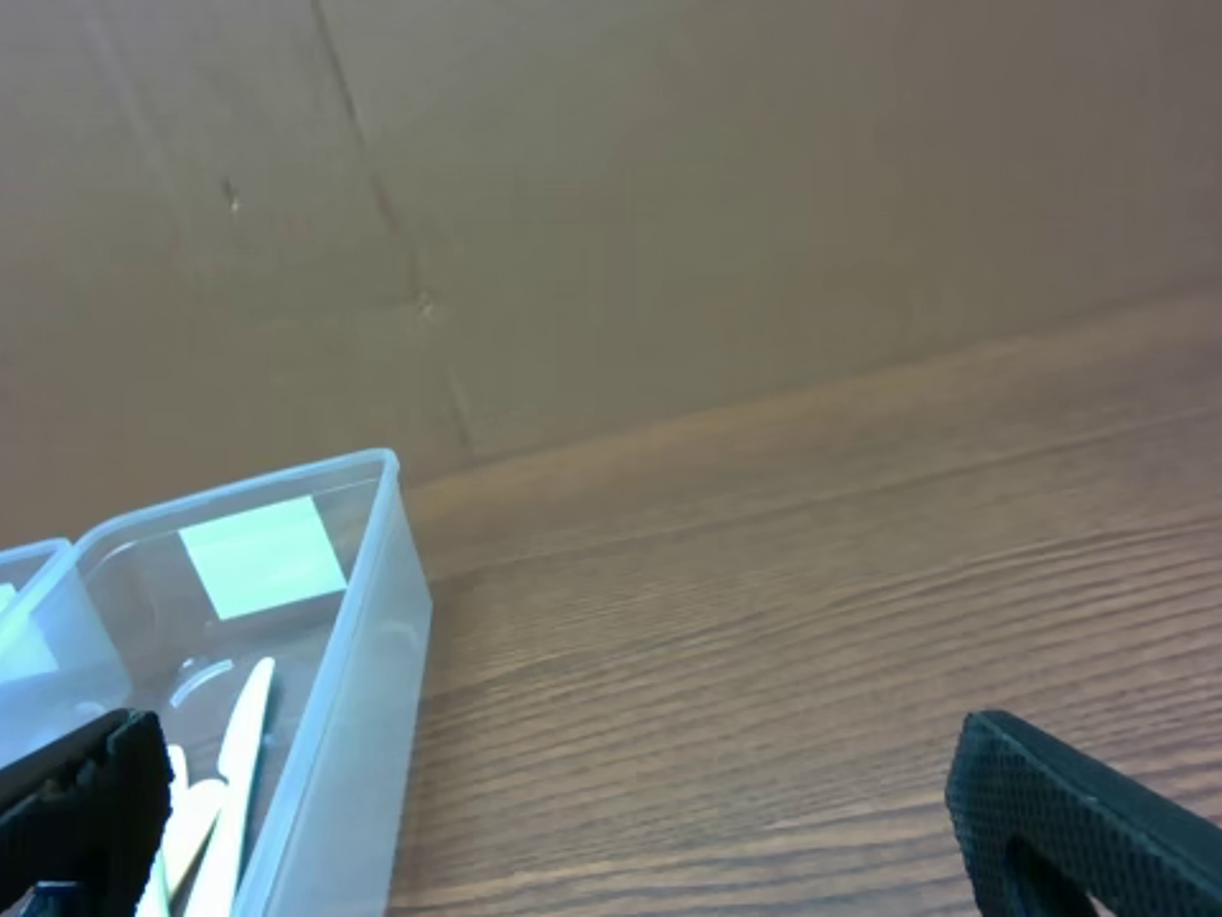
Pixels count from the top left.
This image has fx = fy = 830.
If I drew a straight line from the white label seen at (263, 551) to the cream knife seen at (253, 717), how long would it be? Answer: approximately 0.093 meters
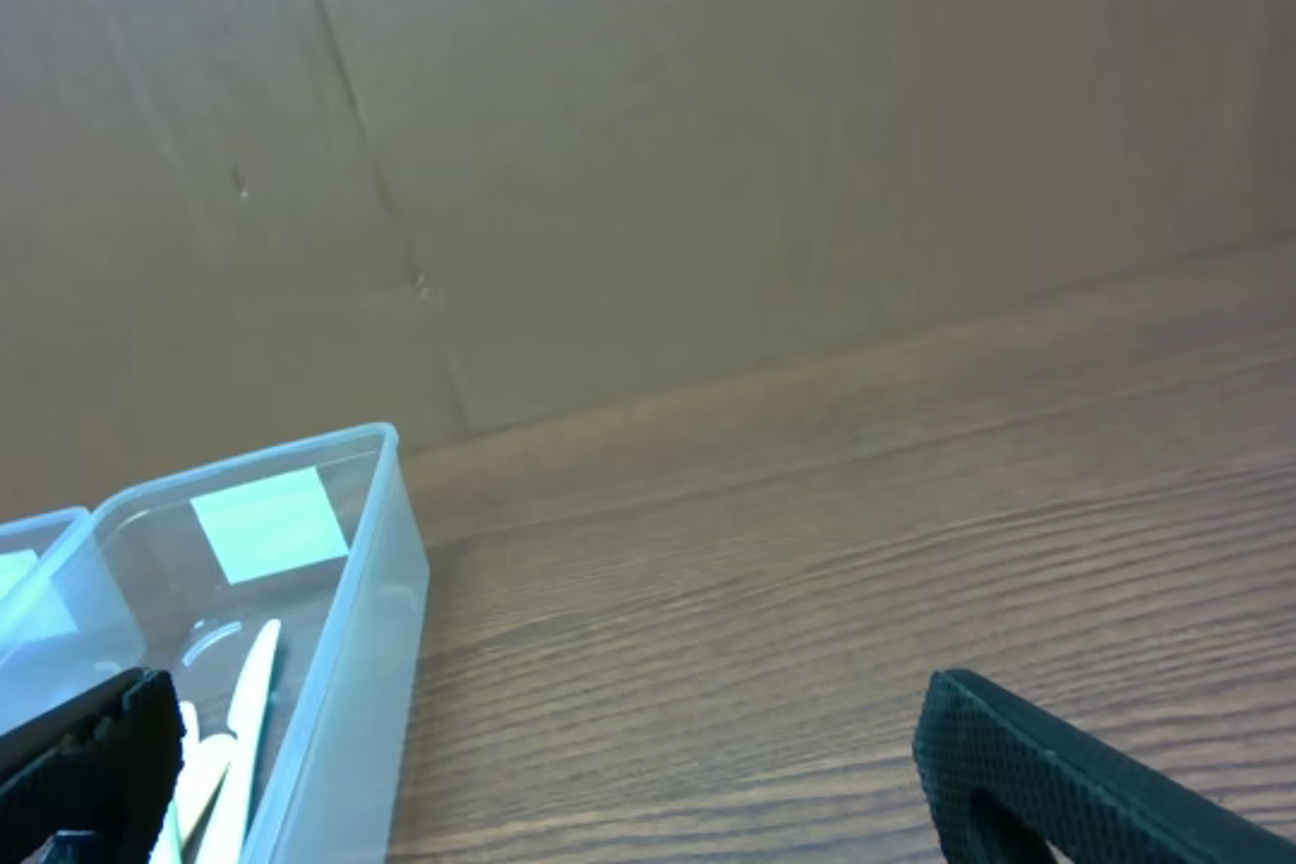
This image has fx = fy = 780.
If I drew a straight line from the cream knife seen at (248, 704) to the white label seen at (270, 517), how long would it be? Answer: approximately 0.112 meters
